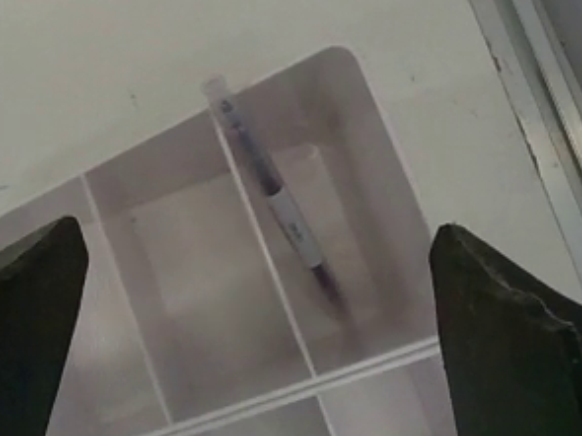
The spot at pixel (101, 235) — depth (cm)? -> About 35.6 cm.
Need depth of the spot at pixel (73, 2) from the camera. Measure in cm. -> About 36.9 cm.
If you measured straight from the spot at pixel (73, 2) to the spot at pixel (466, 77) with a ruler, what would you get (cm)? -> About 19.5 cm.
